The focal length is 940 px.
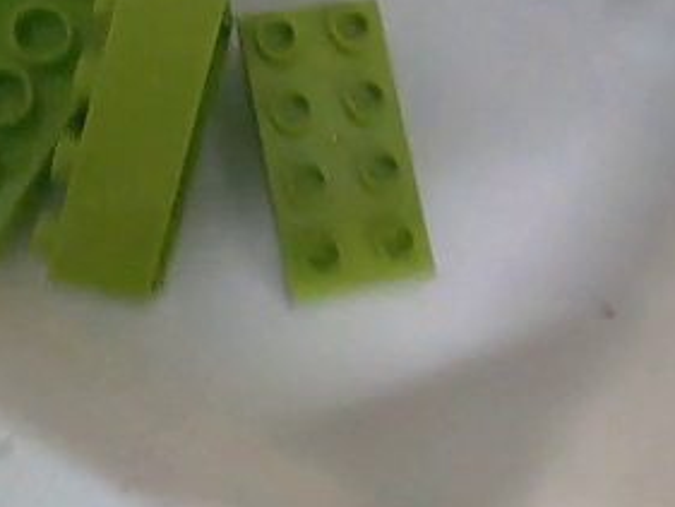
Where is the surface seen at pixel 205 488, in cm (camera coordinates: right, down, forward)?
(-2.1, 3.8, 15.5)

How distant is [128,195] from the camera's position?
0.624 feet

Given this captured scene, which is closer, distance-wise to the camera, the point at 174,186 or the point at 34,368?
the point at 34,368

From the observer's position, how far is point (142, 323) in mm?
214

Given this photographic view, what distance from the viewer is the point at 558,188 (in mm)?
228

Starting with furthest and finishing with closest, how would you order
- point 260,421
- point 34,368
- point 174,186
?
point 260,421 → point 174,186 → point 34,368

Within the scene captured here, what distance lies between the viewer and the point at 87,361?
0.213m

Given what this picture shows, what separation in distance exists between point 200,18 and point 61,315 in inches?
2.82

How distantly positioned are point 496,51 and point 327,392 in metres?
0.094

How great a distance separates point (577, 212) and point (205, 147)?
0.091m

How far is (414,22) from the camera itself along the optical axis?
23.1 cm

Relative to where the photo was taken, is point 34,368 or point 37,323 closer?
point 34,368

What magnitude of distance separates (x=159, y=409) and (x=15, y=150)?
0.205 feet

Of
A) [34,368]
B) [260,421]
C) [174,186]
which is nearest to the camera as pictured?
[34,368]

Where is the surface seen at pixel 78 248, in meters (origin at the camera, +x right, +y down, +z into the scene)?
(-0.048, -0.001, 0.185)

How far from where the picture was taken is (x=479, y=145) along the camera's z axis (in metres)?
0.228

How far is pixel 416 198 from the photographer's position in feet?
0.667

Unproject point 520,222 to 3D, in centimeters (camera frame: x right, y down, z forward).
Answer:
(4.5, -0.8, 22.6)

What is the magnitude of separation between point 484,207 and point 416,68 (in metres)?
0.038

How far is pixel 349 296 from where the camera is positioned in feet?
0.721

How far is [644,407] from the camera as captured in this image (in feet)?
0.662

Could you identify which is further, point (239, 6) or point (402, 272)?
point (239, 6)

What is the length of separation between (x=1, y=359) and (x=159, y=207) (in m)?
0.047
